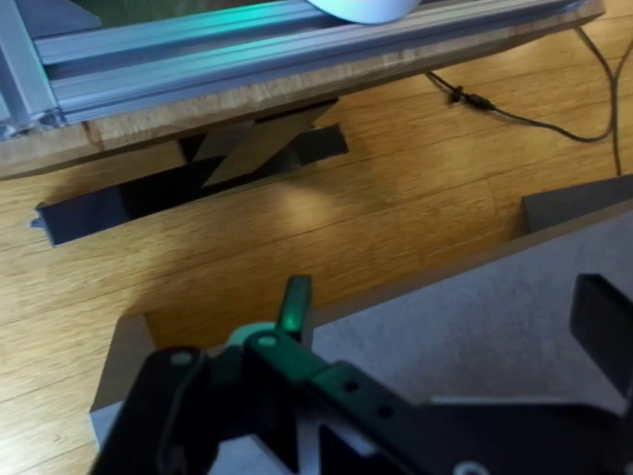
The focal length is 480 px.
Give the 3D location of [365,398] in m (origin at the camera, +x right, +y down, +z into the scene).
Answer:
(0.009, 0.030, 0.089)

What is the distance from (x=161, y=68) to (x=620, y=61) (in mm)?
1712

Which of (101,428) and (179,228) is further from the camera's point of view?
(179,228)

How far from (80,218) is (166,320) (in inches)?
10.50

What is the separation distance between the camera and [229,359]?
118 millimetres

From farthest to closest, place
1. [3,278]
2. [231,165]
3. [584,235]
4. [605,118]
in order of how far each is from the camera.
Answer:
[605,118] → [3,278] → [231,165] → [584,235]

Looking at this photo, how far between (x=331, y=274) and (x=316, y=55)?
2.809 feet

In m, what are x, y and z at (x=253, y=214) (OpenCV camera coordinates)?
(-0.142, -0.052, 1.117)

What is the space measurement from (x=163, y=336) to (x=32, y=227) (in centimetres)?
32.7

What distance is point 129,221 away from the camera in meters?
1.035

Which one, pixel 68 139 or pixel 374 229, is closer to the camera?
pixel 68 139

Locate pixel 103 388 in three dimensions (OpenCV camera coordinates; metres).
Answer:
(-0.166, 0.118, 0.391)

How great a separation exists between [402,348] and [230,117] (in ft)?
0.760

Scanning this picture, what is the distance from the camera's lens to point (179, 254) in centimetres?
106.2

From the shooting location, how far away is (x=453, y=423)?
83 mm

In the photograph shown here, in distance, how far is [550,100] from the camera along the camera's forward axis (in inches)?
55.97

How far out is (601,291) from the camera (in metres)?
0.137

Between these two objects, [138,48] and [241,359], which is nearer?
[241,359]

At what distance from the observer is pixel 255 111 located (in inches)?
15.34

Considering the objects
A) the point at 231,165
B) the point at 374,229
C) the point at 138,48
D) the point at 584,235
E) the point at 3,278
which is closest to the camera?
the point at 138,48

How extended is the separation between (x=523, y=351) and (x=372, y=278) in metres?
0.758

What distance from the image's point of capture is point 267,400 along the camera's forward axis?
0.115 meters

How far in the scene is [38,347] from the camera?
975 millimetres
